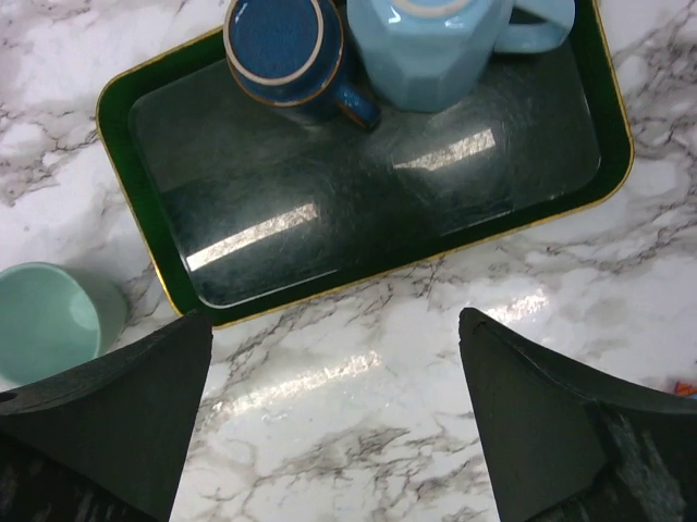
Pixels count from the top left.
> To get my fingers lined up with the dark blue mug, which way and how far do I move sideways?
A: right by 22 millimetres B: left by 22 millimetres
B
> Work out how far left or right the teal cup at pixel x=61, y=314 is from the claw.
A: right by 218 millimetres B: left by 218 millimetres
B
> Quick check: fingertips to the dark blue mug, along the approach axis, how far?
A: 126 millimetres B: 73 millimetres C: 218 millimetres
A
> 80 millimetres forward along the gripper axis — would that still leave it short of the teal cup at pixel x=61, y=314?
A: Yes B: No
A
